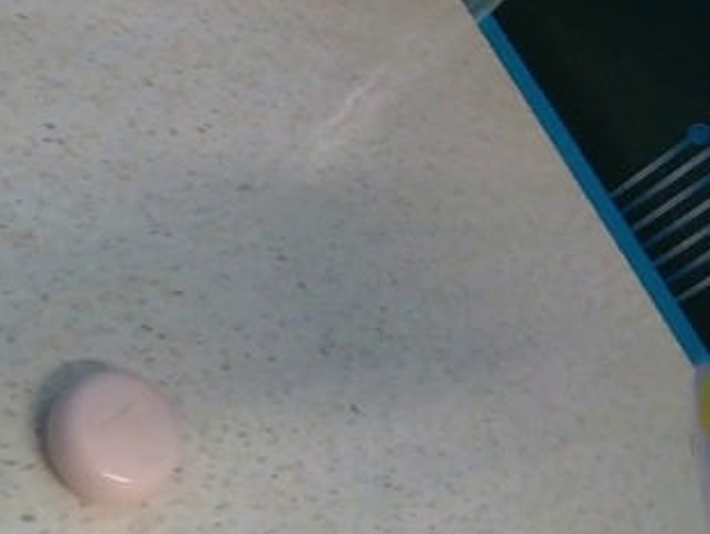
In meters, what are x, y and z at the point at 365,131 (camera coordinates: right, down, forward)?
(0.006, -0.089, 0.582)

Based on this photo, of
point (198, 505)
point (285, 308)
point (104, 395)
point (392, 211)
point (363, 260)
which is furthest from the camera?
point (392, 211)

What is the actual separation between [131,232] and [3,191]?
0.059 m

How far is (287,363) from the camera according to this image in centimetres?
41.5

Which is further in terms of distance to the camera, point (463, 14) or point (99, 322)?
point (463, 14)

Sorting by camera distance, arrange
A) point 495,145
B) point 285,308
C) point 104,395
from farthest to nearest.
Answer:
point 495,145 → point 285,308 → point 104,395

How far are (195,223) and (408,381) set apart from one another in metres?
0.137

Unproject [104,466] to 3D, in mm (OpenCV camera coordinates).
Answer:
(-85, 67, 303)

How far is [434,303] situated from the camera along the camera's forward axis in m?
0.524

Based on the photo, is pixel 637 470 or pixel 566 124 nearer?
pixel 637 470

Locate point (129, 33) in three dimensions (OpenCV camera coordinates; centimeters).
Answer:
(-12.3, -12.8, 47.6)

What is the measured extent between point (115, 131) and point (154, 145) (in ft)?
0.071

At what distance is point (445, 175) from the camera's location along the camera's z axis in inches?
24.45

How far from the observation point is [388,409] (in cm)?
44.4

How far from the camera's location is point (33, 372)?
0.325 meters

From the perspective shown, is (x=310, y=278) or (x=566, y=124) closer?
(x=310, y=278)

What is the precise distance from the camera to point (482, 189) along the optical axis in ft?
2.122

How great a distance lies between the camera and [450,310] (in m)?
0.530

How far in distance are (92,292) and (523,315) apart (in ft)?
1.008

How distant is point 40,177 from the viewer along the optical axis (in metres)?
0.378

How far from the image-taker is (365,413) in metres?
0.432

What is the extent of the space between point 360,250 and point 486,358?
10.0cm

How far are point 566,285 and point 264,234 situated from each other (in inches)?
10.85
